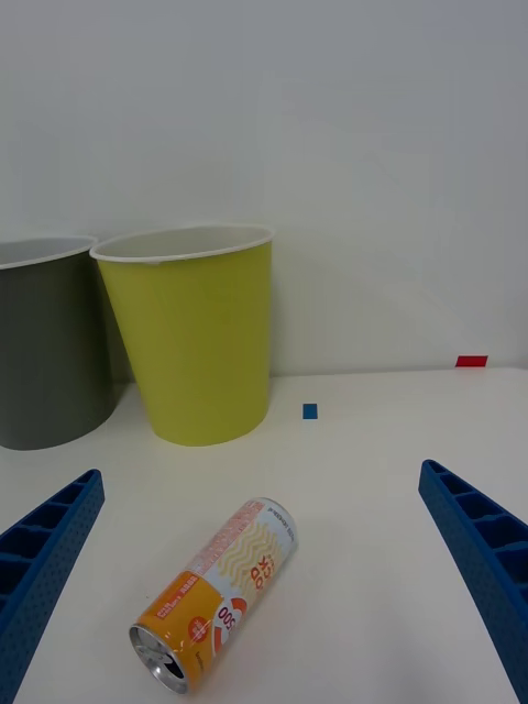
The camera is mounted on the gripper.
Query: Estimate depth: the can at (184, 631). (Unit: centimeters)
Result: The camera is 26.2 cm from the can at (184, 631).
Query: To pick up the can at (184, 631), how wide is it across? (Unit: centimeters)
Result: Roughly 5.1 cm.
